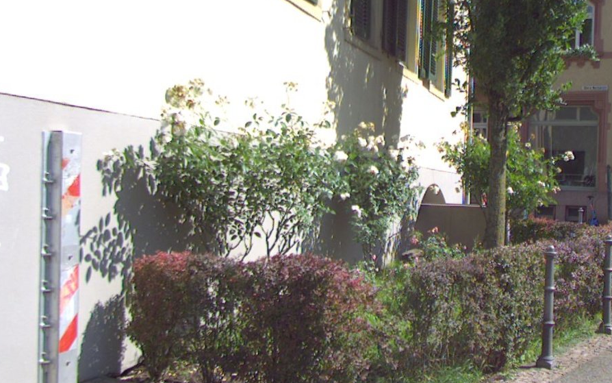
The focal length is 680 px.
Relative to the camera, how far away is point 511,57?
9.48 meters

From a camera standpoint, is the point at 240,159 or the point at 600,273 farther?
the point at 600,273

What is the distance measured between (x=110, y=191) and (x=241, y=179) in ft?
3.26

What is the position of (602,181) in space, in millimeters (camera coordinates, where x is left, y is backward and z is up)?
(-9919, -22083, 301)

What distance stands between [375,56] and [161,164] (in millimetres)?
4854

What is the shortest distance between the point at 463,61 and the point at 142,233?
5502 mm

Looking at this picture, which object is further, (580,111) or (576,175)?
(576,175)

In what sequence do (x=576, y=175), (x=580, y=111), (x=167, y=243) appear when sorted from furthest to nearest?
(x=576, y=175), (x=580, y=111), (x=167, y=243)

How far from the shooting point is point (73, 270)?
13.9 feet

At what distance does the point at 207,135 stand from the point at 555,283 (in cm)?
325

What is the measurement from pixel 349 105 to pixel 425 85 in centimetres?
369

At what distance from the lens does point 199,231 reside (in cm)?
518

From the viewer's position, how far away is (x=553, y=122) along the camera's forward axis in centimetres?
2302

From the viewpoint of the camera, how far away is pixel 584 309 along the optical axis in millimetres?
6480

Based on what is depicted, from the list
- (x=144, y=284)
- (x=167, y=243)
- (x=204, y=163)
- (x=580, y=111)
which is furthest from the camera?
(x=580, y=111)

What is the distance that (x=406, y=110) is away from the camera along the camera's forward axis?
10433 millimetres

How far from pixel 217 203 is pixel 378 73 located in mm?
4612

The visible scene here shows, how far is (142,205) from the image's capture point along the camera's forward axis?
15.8ft

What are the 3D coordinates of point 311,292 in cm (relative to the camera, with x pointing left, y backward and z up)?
(-7, -737, -106)

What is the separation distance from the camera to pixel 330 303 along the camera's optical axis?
677cm

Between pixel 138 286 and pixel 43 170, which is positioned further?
pixel 138 286

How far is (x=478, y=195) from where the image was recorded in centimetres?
1090

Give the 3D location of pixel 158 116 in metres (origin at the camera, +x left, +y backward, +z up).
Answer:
(1.05, -4.94, 0.51)
